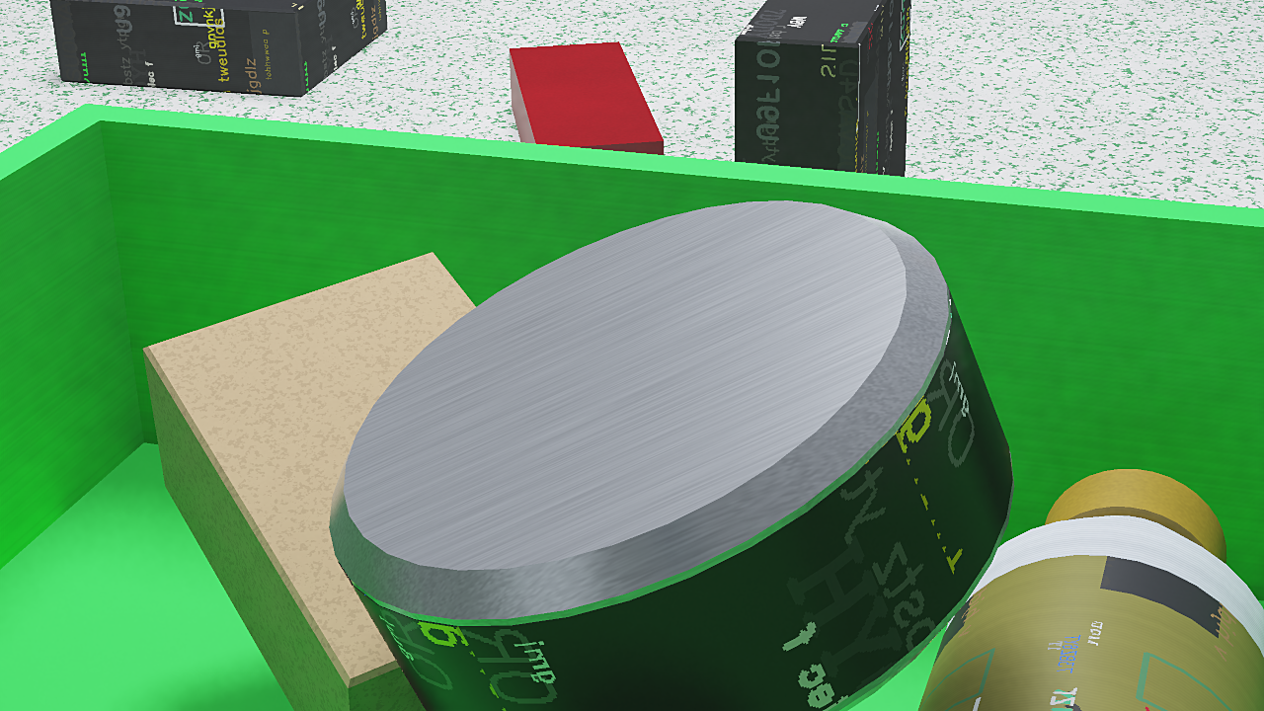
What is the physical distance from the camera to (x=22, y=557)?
401 millimetres

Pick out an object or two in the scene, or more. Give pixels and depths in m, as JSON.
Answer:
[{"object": "can", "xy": [682, 474], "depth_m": 0.239}]

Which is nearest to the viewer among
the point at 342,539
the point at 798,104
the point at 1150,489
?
the point at 342,539

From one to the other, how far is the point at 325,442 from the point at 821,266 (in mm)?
94

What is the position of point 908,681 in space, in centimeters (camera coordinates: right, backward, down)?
(4.7, -35.7, 5.6)

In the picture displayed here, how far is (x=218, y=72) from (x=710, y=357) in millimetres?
441

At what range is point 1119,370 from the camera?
368 mm

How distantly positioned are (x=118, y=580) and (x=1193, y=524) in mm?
197

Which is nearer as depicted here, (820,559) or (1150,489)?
(820,559)

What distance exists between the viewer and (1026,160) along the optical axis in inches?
23.50

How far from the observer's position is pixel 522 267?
1.302ft

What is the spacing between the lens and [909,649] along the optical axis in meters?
0.245

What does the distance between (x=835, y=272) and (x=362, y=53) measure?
46.5 cm

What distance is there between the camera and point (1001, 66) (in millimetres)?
677

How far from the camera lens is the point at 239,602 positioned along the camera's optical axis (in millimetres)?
335

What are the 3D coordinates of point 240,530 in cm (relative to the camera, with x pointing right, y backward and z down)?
(-5.9, -31.7, 2.7)

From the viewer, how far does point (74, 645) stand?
0.373 metres

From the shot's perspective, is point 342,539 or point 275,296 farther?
point 275,296
